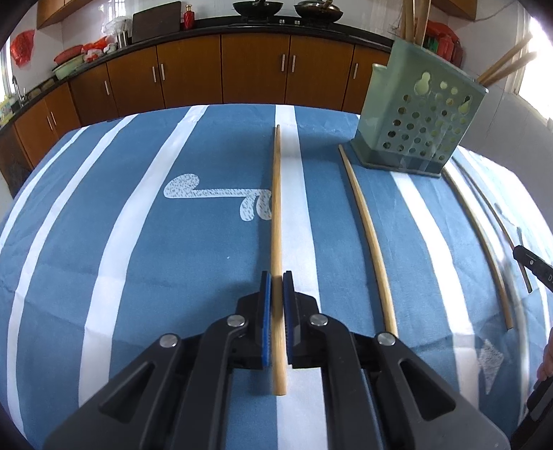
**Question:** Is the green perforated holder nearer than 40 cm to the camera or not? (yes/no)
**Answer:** yes

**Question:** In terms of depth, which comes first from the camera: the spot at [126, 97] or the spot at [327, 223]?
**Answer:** It looks like the spot at [327, 223] is nearer.

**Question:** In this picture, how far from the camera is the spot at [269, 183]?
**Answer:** It's roughly 19.4 cm from the lens.

